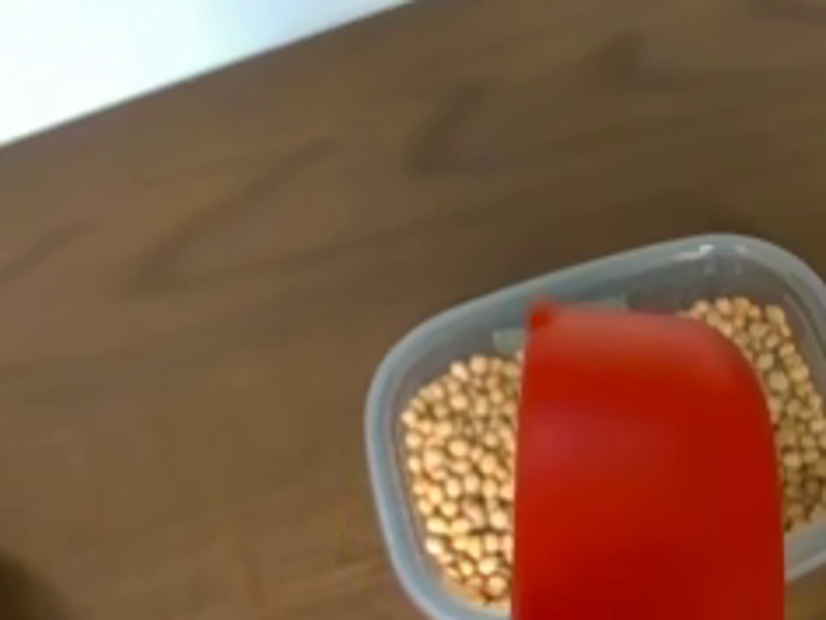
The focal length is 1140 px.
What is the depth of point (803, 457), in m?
0.371
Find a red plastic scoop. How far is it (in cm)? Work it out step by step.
Location: (649, 530)
Edge pixels: (517, 550), (783, 557)
Size in pixels = √((783 − 517)² + (557 − 550)²) = 266 px
Actual size ≈ 2.7 cm
Distance = focal length × actual size ÷ size in pixels = 1140 × 2.7 ÷ 266 = 11.6 cm
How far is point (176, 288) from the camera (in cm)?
49.8
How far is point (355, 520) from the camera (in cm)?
43.8
